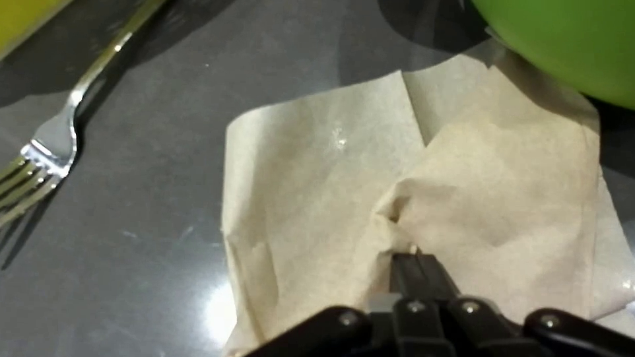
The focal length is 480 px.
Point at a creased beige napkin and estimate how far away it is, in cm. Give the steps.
Position in the image: (488, 179)
Opposite edges: (221, 214), (610, 194)
Apparent span = sqrt((610 - 221)^2 + (214 - 194)^2) = 390 px
Actual span: about 14.7 cm
Distance from the camera = focal length * actual span / apparent span = 480 * 14.7 / 390 = 18.1 cm
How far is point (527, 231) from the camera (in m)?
0.175
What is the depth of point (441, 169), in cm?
18.0
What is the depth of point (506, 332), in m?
0.115
